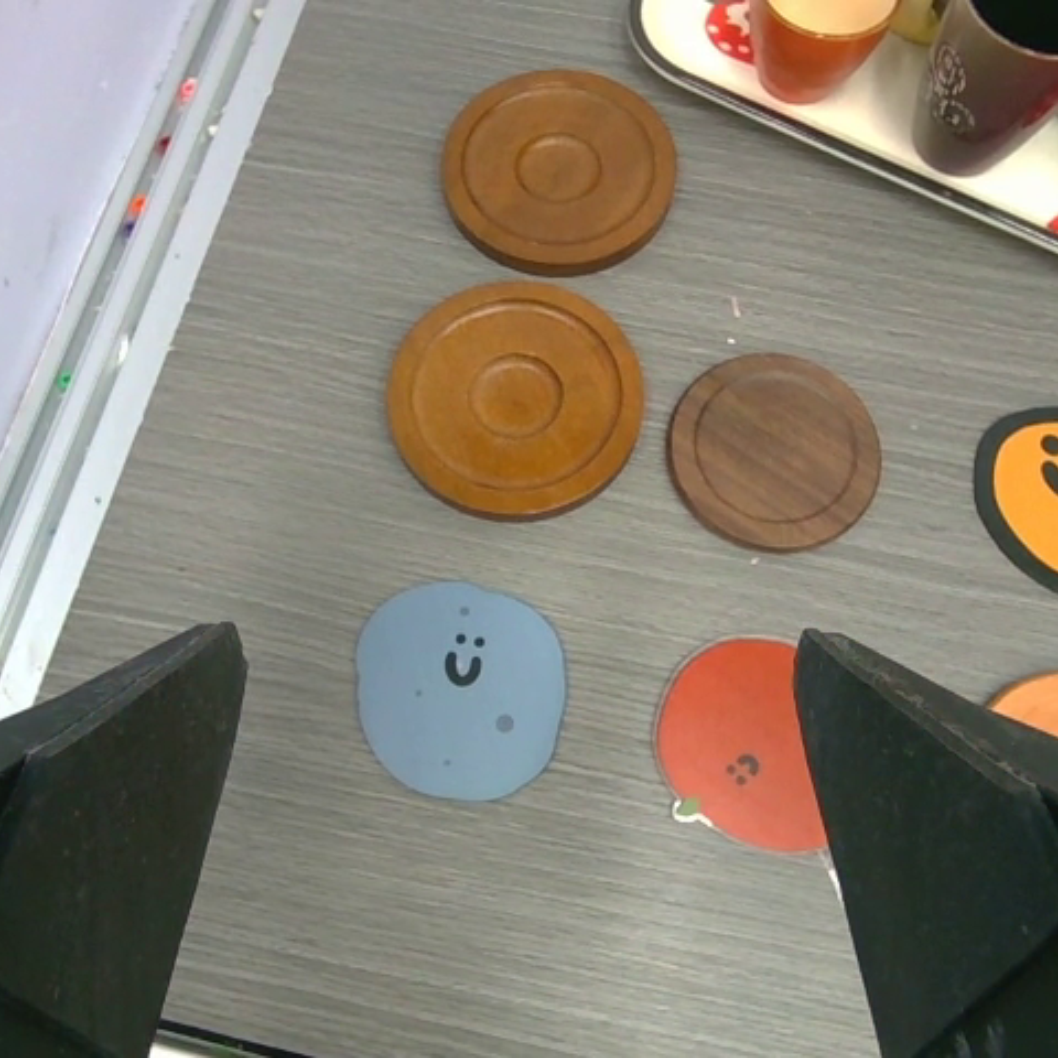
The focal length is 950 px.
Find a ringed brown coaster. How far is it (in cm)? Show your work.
Position in the image: (556, 148)
Endpoints: (444, 173), (675, 173)
Size in pixels = 675 − 444 = 231 px
True size ≈ 10.7 cm
Distance from the camera = focal length × true size ÷ size in pixels = 950 × 10.7 ÷ 231 = 44.0 cm
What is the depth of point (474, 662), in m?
0.38
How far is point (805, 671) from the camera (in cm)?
14.7
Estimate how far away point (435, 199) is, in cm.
44.7
